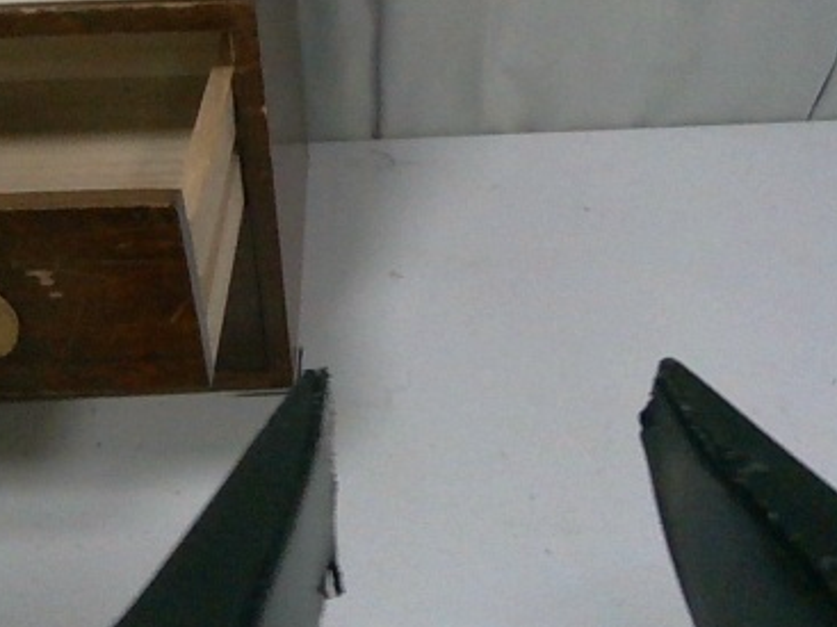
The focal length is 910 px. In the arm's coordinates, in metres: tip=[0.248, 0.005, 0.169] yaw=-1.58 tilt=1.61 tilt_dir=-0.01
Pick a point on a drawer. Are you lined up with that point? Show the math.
Drawer: pixel (103, 283)
Going straight down, the gripper lands: below the image
Gap right in the image ~ -0.096 m
Gap up in the image ~ 0.160 m
Image right, in the arm's axes = (cos(yaw), sin(yaw)) = (cos(-1.58), sin(-1.58)) = (-0.009, -1.000)
Image up, in the arm's axes = (-sin(yaw), cos(yaw)) = (1.000, -0.009)
Move = gap right * image right + gap up * image up = -0.096 * (-0.009, -1.000) + 0.160 * (1.000, -0.009) = (0.161, 0.095) m
Goal = tip + move = (0.248, 0.005) + (0.161, 0.095) = (0.409, 0.100) m
Distance to move = sqrt(0.161**2 + 0.095**2) = 0.187 m
Lined up (within 0.02 m)? 0.187 >= 0.02, so no
